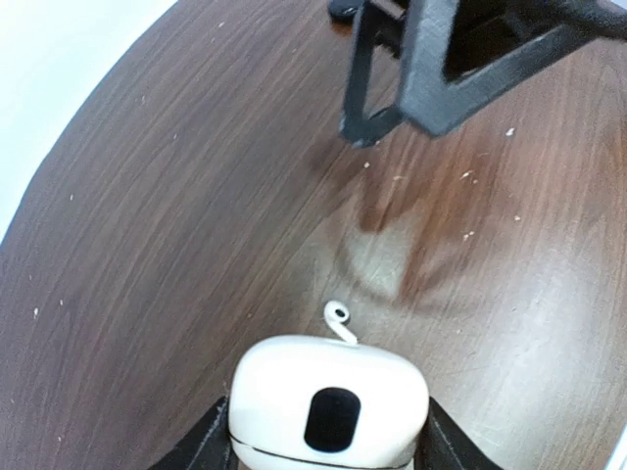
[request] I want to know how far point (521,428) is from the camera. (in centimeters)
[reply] Measured from the camera, point (521,428) is 16.6 centimeters away.
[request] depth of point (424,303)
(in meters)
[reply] The distance between the lens and point (424,303) is 0.205 meters.
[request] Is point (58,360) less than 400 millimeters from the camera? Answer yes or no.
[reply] Yes.
